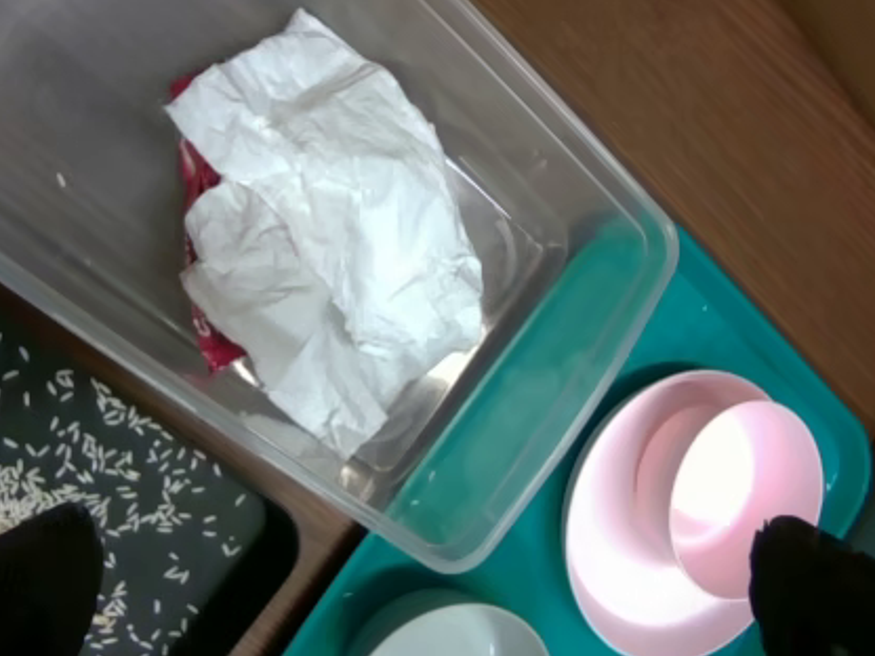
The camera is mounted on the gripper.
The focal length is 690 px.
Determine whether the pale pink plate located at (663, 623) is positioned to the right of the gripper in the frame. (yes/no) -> yes
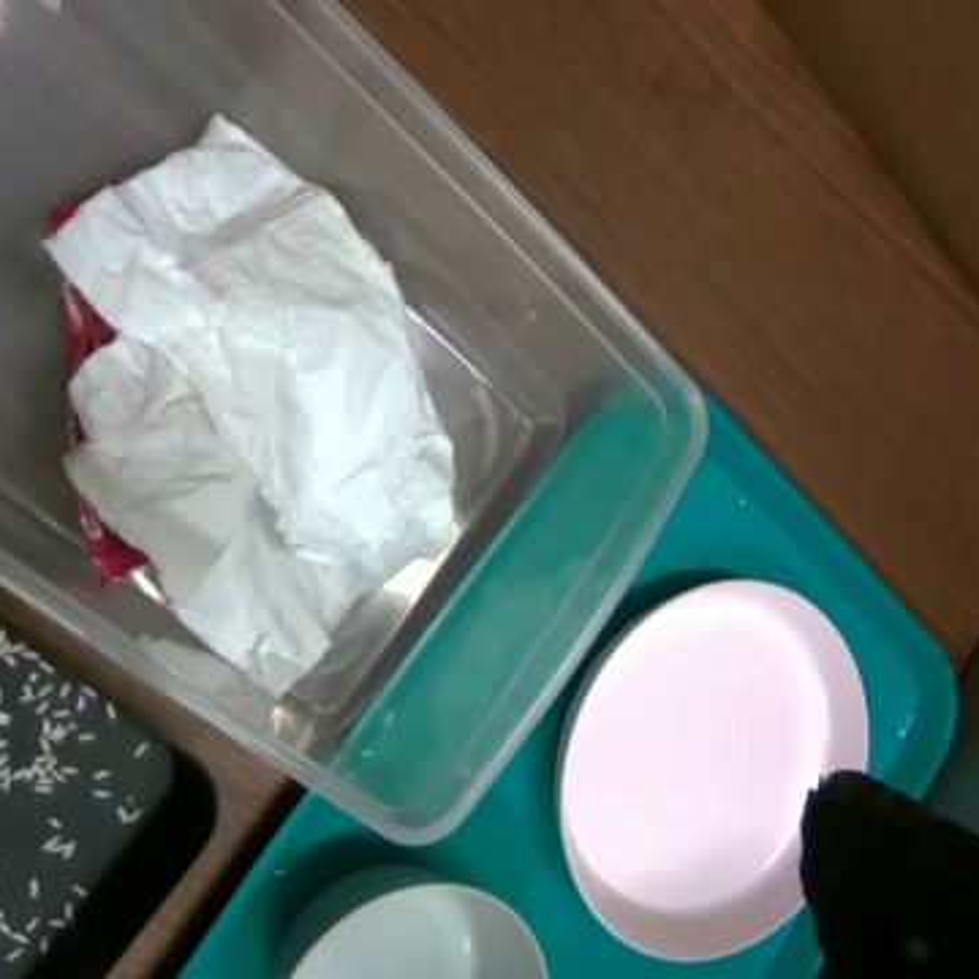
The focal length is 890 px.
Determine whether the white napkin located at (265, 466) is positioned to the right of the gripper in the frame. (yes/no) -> no
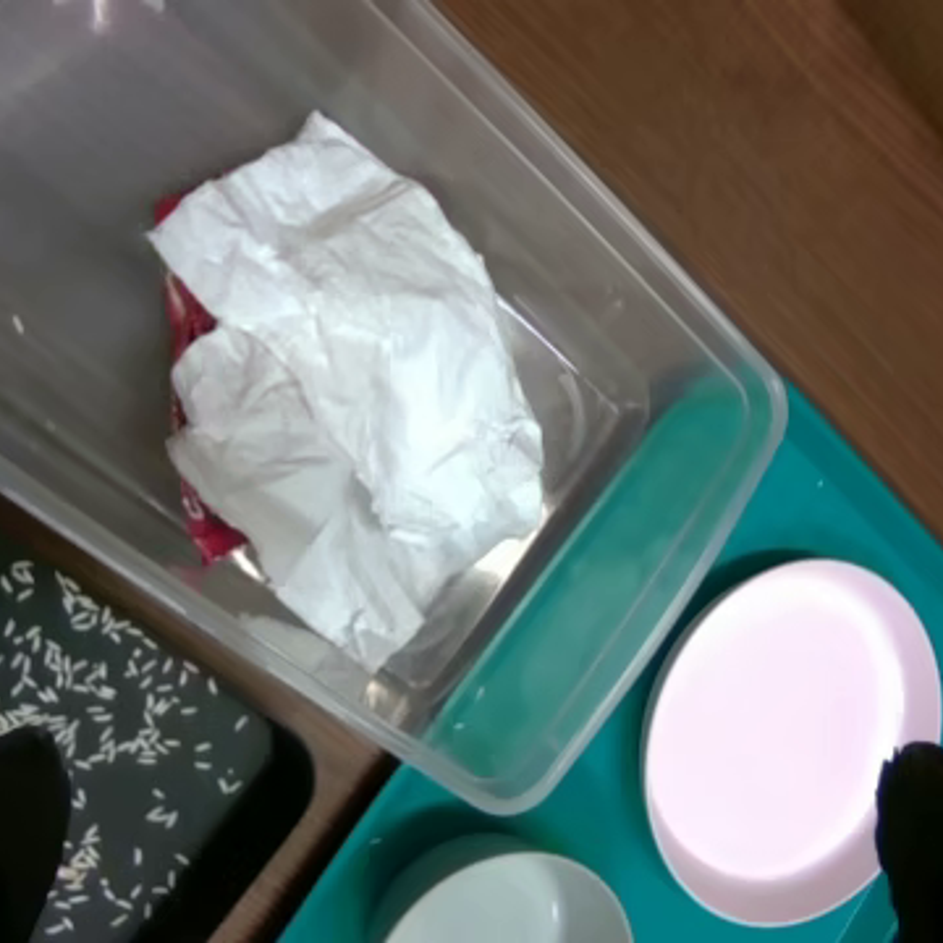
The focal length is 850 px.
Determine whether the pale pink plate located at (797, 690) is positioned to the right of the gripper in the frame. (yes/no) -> yes
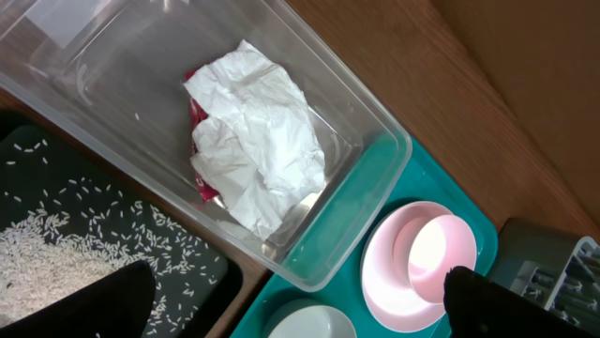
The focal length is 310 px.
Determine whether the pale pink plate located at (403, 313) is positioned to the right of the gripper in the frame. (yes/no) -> yes
